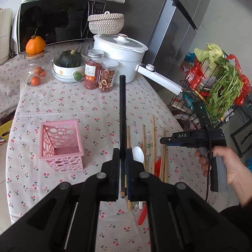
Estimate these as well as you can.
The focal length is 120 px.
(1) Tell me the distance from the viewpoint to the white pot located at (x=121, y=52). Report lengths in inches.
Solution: The white pot located at (x=121, y=52) sits about 14.2 inches away.
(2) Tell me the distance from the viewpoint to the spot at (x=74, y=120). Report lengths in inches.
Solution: The spot at (x=74, y=120) sits about 8.3 inches away.
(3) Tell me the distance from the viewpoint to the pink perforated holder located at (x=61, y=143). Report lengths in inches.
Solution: The pink perforated holder located at (x=61, y=143) sits about 9.7 inches away.
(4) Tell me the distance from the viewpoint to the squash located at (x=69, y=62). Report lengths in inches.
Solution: The squash located at (x=69, y=62) sits about 14.5 inches away.
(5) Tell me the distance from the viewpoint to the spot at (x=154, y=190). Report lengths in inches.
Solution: The spot at (x=154, y=190) sits about 2.6 inches away.
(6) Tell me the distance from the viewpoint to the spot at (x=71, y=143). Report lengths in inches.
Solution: The spot at (x=71, y=143) sits about 10.3 inches away.
